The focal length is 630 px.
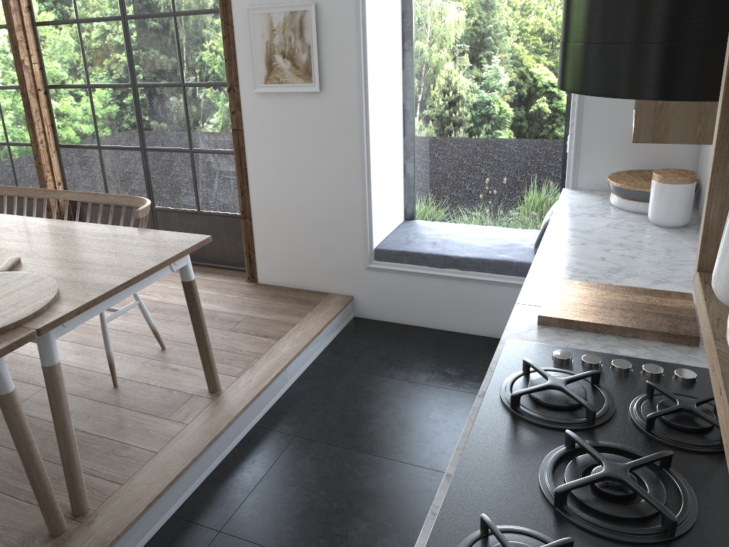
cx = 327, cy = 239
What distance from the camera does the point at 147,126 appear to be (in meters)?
4.32

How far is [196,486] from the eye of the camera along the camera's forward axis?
252 centimetres

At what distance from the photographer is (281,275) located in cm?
406

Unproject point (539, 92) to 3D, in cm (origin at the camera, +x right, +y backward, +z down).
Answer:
(121, -361, -85)

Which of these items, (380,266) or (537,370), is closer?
(537,370)

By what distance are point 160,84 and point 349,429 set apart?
2.60 metres

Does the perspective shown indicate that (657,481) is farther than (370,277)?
No

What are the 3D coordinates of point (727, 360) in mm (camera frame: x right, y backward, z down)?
(254, -400, 76)

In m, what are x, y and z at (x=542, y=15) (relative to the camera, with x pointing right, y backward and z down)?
(1.18, -3.48, -1.24)

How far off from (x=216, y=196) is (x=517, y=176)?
195 cm

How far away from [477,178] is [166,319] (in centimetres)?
208

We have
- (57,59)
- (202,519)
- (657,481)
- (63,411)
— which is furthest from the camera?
(57,59)

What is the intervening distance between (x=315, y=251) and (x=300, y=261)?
0.45 feet

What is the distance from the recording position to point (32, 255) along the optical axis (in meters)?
2.62

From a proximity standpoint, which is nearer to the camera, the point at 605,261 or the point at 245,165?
the point at 605,261

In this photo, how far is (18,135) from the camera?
4877mm

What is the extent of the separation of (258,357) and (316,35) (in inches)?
68.7

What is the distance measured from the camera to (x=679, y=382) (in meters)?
1.47

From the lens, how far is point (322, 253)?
12.7ft

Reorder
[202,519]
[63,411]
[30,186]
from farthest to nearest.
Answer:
[30,186], [202,519], [63,411]

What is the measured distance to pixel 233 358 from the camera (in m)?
3.22

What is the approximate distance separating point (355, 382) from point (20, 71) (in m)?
3.27

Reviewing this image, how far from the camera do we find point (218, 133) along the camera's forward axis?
4.09 m
